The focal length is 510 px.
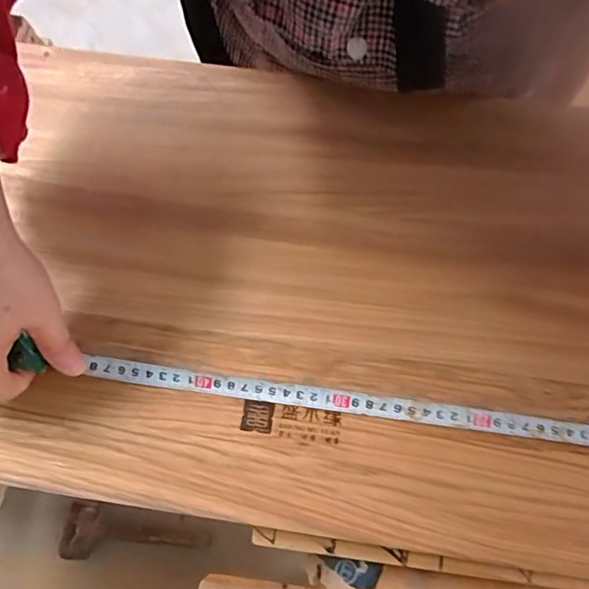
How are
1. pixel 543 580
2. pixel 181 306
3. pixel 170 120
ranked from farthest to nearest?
1. pixel 170 120
2. pixel 181 306
3. pixel 543 580

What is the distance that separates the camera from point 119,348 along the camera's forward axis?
1.260 feet

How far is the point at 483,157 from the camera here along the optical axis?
41.0cm

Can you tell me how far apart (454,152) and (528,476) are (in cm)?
25.6

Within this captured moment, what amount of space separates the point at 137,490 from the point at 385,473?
0.567 ft

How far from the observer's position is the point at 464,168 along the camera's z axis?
41.2cm

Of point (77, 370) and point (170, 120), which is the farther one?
point (170, 120)

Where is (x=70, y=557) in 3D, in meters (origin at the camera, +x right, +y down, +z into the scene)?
(-0.469, 0.562, 1.047)

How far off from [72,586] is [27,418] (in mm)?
901

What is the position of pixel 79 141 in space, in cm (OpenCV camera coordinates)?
(-17.3, -11.9, 45.3)

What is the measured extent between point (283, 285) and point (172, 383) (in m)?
0.110

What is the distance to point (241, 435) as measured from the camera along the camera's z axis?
35.3 cm

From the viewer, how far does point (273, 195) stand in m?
0.428

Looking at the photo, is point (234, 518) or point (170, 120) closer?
point (234, 518)

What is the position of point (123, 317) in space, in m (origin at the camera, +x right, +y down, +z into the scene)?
(-0.128, 0.021, 0.399)

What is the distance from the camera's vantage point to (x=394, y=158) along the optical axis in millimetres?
427

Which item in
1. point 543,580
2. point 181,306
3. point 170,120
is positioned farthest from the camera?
point 170,120

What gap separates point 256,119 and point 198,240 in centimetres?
11.1

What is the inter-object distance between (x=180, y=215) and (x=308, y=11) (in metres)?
0.174

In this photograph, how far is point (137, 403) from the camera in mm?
371

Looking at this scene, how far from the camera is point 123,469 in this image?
35.7 centimetres

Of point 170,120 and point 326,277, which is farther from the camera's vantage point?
point 170,120

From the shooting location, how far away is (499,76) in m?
0.386
